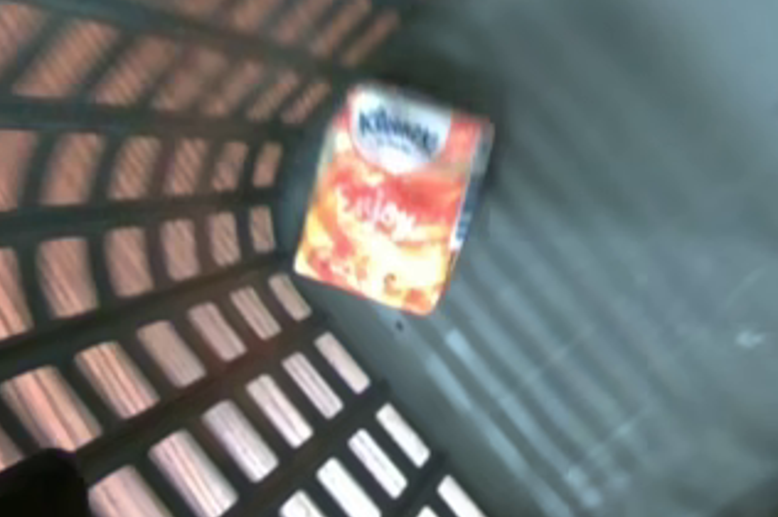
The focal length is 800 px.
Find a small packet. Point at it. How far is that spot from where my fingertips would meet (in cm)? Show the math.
Where the fingertips would meet: at (487, 497), depth: about 9.5 cm
Small packet: at (405, 151), depth: about 28.7 cm
Forward = object depth - fingertip depth = 28.7 - 9.5 = 19.2 cm
Right of the fingertips: about -3.1 cm
Down from the fingertips: about -5.6 cm
Total distance = sqrt(forward^2 + right^2 + down^2) = sqrt(19.2^2 + (-3.1)^2 + (-5.6)^2) = 20.2 cm
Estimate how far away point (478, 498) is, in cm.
31.0
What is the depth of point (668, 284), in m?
0.300
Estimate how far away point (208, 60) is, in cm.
22.9
